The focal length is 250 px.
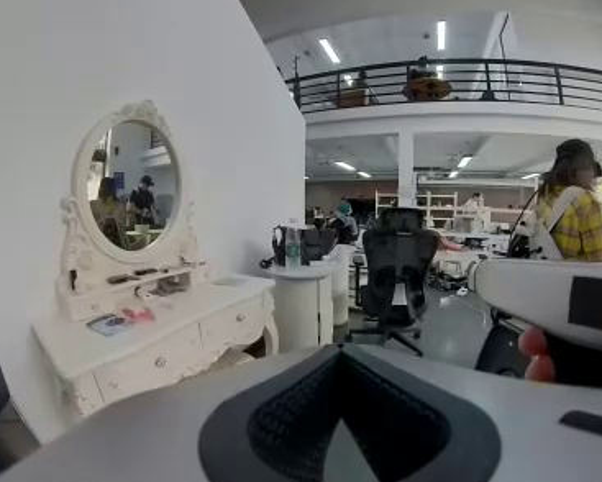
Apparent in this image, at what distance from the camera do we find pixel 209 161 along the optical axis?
1345 millimetres

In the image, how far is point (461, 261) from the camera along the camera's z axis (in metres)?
3.296

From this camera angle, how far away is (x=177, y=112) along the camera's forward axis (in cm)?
110.5

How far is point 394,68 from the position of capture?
361.4 cm

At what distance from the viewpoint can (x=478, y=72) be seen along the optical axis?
9.677 ft

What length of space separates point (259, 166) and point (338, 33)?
478.1 centimetres

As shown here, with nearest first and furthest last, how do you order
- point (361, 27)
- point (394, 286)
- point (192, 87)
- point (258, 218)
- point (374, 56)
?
point (192, 87), point (394, 286), point (258, 218), point (361, 27), point (374, 56)

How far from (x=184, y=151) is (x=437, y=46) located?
615.0 centimetres

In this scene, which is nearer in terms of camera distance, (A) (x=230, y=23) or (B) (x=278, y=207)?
(A) (x=230, y=23)

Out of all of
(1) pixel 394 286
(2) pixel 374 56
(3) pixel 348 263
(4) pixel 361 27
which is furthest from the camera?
(2) pixel 374 56

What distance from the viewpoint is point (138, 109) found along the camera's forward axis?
0.919m

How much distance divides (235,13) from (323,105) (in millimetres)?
3191

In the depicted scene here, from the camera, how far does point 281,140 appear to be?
6.619 feet

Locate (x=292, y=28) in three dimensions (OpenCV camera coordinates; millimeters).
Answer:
(-315, -4362, 4174)

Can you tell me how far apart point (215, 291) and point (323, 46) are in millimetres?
5928

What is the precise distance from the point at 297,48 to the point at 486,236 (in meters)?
5.676

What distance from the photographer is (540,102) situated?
8.232ft

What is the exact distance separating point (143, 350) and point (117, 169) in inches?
28.69

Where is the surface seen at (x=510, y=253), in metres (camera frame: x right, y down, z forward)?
(0.904, 0.065, 0.851)

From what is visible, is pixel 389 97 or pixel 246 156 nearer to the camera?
pixel 246 156

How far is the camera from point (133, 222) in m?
1.024

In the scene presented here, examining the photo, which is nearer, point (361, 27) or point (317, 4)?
point (317, 4)

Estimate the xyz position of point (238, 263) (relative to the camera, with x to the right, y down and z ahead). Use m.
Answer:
(-0.414, 0.147, 1.650)
